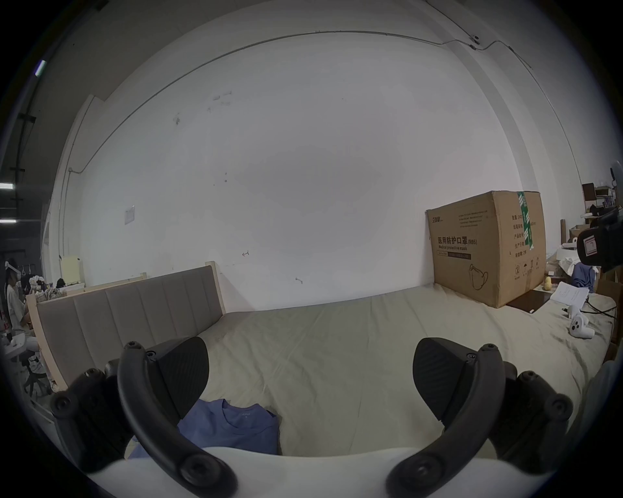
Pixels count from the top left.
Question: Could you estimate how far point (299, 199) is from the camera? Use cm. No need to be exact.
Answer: I'd estimate 117 centimeters.

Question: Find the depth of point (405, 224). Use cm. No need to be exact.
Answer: It's roughly 112 centimeters from the lens.

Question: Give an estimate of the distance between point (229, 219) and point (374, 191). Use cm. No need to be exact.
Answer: About 100 centimeters.

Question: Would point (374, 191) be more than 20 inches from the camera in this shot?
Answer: yep

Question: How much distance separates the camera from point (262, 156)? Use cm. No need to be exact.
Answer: Its depth is about 117 centimeters.

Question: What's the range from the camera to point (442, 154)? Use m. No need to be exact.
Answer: 1.06 meters from the camera.

